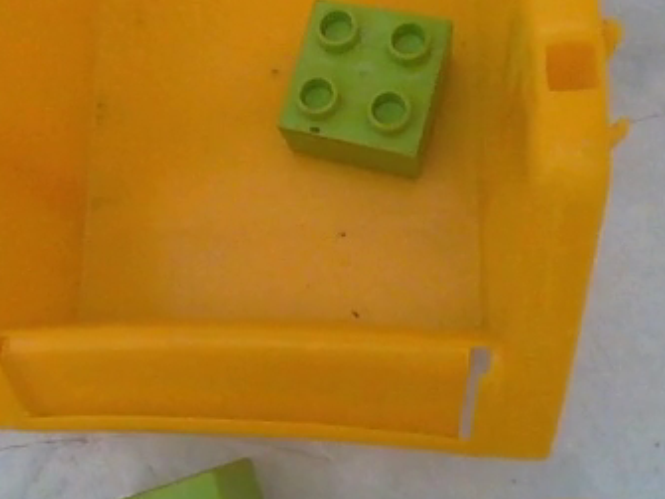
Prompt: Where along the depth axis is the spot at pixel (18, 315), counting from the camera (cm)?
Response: 16.6 cm.

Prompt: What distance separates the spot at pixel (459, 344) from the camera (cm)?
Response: 13.9 cm.

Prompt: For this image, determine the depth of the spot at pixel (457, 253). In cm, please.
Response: 18.4 cm.

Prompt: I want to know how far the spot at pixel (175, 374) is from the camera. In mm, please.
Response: 147 mm.

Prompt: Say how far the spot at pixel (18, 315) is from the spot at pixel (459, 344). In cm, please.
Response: 9.5 cm.

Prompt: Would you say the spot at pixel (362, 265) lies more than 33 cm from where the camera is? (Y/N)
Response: N.

